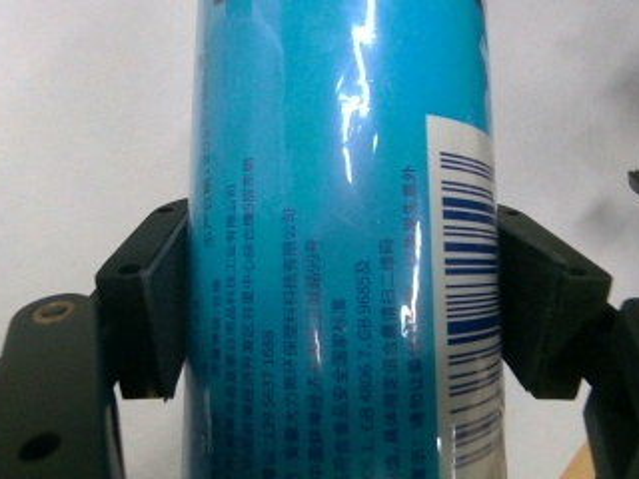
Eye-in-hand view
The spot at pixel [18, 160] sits 205 mm from the camera.
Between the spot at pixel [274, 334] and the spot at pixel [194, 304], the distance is 21 mm.
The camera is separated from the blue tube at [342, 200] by 71 mm.
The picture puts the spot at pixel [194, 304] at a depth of 83 mm.
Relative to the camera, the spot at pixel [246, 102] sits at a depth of 77 mm.
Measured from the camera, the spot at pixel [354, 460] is 67 mm away.
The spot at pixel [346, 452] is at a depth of 67 mm.
